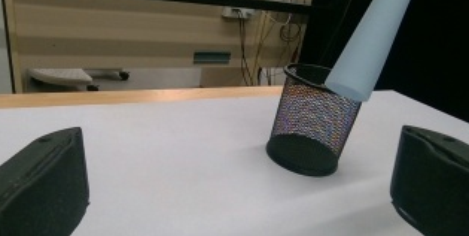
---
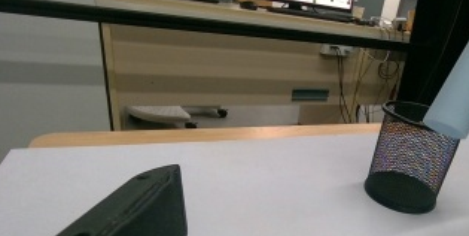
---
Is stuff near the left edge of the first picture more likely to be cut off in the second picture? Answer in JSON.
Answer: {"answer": "no"}
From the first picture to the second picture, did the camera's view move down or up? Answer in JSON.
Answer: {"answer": "up"}
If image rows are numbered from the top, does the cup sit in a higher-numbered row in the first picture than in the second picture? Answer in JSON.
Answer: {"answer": "no"}
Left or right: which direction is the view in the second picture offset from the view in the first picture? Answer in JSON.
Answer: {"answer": "left"}
